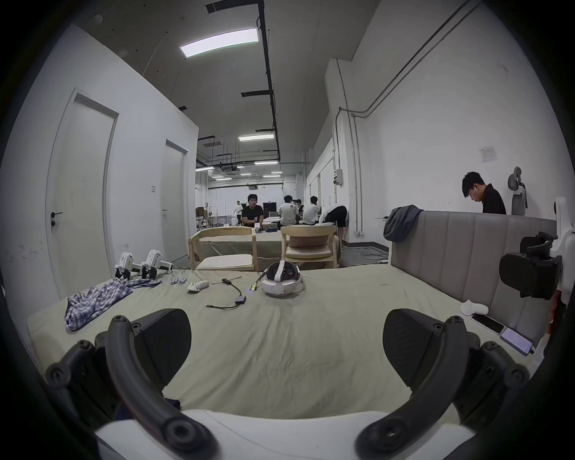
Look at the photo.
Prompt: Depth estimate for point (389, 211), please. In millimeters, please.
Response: 3010

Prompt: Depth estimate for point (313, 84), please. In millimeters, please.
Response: 4285

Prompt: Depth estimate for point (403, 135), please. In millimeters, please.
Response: 2193

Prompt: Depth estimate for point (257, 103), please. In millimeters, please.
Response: 5225

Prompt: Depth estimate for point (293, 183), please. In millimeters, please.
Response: 7297

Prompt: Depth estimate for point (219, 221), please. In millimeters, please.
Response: 6985

